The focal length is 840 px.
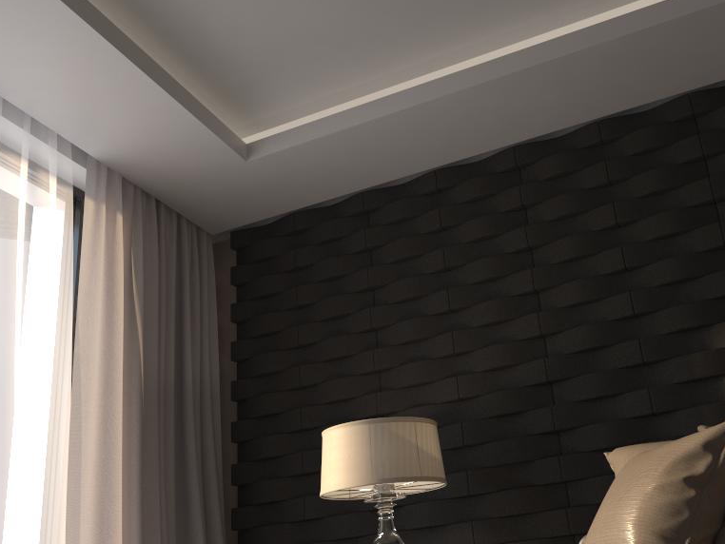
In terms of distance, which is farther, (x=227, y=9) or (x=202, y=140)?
(x=202, y=140)

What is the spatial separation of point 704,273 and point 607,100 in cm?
84

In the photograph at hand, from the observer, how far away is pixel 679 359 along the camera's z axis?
3.13 m

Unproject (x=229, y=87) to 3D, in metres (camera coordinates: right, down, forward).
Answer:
(-0.55, -0.77, 3.56)

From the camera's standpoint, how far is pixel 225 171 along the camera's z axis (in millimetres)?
3877

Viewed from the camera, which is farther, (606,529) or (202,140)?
(202,140)

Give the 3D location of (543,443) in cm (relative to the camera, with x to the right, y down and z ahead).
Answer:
(73, 69, 335)

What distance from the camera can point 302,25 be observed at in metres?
3.19

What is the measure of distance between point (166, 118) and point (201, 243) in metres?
1.12

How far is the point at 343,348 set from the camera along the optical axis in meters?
3.93

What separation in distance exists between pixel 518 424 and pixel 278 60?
177cm

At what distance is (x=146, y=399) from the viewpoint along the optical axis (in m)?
3.71

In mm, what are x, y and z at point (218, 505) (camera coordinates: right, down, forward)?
(-649, 1063, 3953)

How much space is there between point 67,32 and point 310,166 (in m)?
1.27

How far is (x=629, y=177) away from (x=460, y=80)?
2.74 ft

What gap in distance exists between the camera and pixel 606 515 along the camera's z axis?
7.05ft

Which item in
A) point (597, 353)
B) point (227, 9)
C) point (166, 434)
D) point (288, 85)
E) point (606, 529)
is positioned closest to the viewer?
point (606, 529)

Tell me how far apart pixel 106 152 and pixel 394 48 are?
130 cm

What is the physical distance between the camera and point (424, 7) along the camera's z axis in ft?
10.2

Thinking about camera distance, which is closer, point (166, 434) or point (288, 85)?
point (288, 85)

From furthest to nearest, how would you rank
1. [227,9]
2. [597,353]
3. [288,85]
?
[288,85], [597,353], [227,9]

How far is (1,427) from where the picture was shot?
9.87 feet

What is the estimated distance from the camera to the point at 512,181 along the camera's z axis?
148 inches
